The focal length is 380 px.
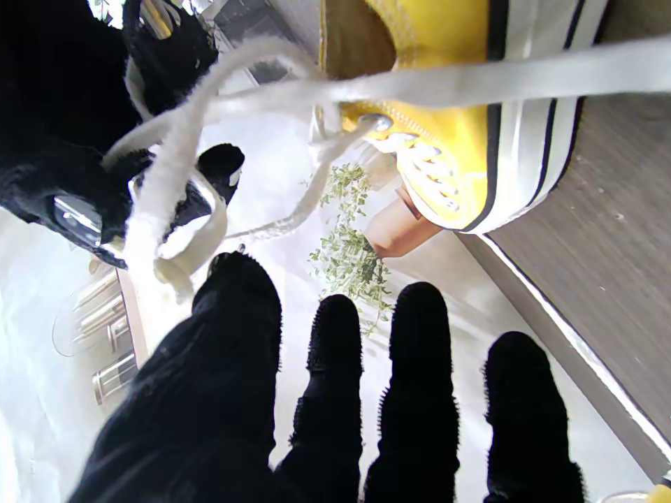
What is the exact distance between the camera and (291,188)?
0.647 m

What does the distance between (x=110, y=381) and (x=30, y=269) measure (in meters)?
0.338

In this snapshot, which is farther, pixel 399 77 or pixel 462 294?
pixel 462 294

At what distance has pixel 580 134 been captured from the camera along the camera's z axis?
14.0cm

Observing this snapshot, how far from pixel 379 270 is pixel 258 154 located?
31.9 cm

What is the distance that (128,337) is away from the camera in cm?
64.8

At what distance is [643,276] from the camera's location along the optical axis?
0.159 m

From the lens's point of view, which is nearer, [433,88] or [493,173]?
[433,88]

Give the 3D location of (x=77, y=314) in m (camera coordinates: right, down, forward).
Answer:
(-0.493, 0.119, 0.697)

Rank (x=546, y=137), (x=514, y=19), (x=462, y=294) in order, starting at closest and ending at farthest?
(x=514, y=19) → (x=546, y=137) → (x=462, y=294)

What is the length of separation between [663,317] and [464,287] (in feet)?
1.079

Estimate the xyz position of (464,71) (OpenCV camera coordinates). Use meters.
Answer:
(0.028, -0.040, 0.088)

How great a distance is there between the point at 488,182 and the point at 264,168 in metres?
0.566

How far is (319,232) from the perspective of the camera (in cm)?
59.6

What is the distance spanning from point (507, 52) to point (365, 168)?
51.6 centimetres

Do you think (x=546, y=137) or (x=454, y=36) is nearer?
(x=454, y=36)

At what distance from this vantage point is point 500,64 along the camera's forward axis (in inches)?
3.43

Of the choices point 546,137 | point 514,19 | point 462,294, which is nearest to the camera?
point 514,19

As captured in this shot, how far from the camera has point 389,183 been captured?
0.571m

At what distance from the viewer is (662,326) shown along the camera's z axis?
0.166 metres

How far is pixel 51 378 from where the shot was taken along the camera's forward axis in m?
0.671

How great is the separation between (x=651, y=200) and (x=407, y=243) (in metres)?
0.406

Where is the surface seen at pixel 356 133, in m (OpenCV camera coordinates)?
(0.006, -0.037, 0.122)
